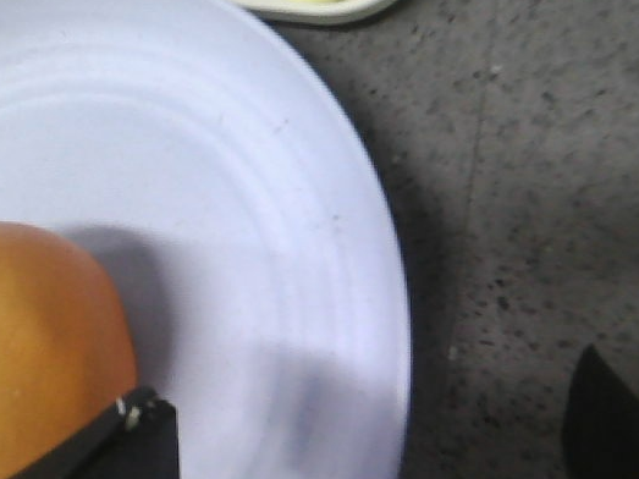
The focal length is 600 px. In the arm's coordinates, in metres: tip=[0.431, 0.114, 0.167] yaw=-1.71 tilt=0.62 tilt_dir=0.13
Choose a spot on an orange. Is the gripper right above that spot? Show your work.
Orange: at (49, 348)
Where the gripper would land: (386, 424)
Error right in the image ≈ -0.070 m
Error up in the image ≈ 0.017 m
Image right, in the arm's axes = (cos(yaw), sin(yaw)) = (cos(-1.71), sin(-1.71)) = (-0.139, -0.990)
Image up, in the arm's axes = (-sin(yaw), cos(yaw)) = (0.990, -0.139)
Move = error right · image right + error up · image up = -0.070 · (-0.139, -0.990) + 0.017 · (0.990, -0.139) = (0.027, 0.067) m
New position = tip + move = (0.431, 0.114) + (0.027, 0.067) = (0.458, 0.181) m
Distance to move = √(0.027² + 0.067²) = 0.072 m
Lined up (within 0.02 m)? 0.072 ≥ 0.02, so no
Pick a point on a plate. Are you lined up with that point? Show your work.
Plate: at (144, 124)
Where the gripper would land: (386, 424)
Error right in the image ≈ -0.075 m
Error up in the image ≈ 0.090 m
Image right, in the arm's axes = (cos(yaw), sin(yaw)) = (cos(-1.71), sin(-1.71)) = (-0.139, -0.990)
Image up, in the arm's axes = (-sin(yaw), cos(yaw)) = (0.990, -0.139)
Move = error right · image right + error up · image up = -0.075 · (-0.139, -0.990) + 0.090 · (0.990, -0.139) = (0.100, 0.062) m
New position = tip + move = (0.431, 0.114) + (0.100, 0.062) = (0.531, 0.176) m
Distance to move = √(0.100² + 0.062²) = 0.118 m
Lined up (within 0.02 m)? 0.118 ≥ 0.02, so no
